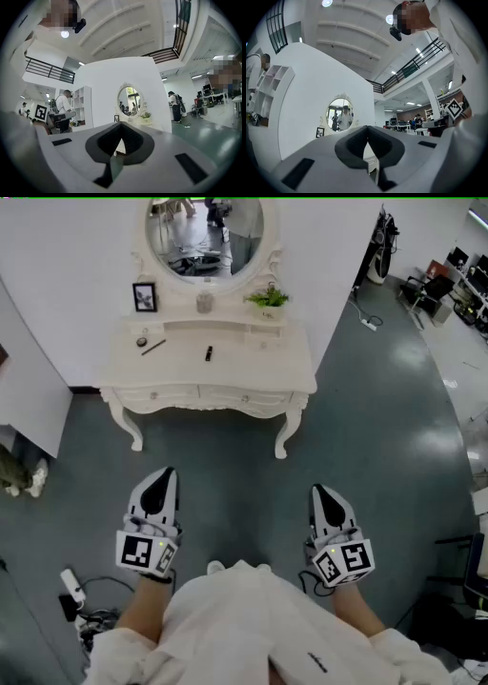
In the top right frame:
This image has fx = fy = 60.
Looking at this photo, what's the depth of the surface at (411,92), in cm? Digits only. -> 302.4
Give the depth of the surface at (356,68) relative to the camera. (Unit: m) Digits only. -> 5.018
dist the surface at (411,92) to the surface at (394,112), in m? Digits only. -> 3.457
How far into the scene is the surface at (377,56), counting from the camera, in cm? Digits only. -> 428.3
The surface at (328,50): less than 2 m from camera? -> No
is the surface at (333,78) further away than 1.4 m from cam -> No
